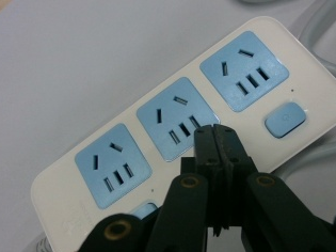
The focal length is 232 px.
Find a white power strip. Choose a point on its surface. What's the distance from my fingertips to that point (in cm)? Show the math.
Where the fingertips would meet: pixel (213, 143), depth: about 11.4 cm
White power strip: pixel (192, 128), depth: about 11.8 cm
Ahead = object depth - fingertip depth = 11.8 - 11.4 = 0.4 cm
Right of the fingertips: about -1.0 cm
Down from the fingertips: about -0.7 cm
Total distance = sqrt(ahead^2 + right^2 + down^2) = sqrt(0.4^2 + (-1.0)^2 + (-0.7)^2) = 1.3 cm
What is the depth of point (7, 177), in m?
0.17
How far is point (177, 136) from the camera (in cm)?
11.8
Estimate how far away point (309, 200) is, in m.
0.13
